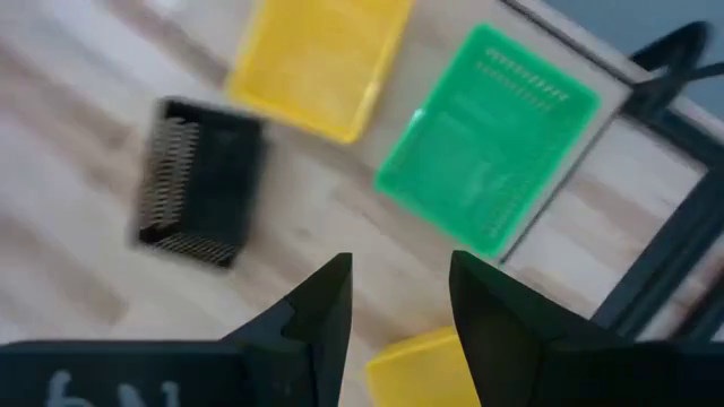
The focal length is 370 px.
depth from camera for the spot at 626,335 14.7 inches
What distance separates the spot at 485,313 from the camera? 3.1 inches
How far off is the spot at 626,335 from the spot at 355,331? 11.1 inches
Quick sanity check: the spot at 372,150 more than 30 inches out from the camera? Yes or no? no
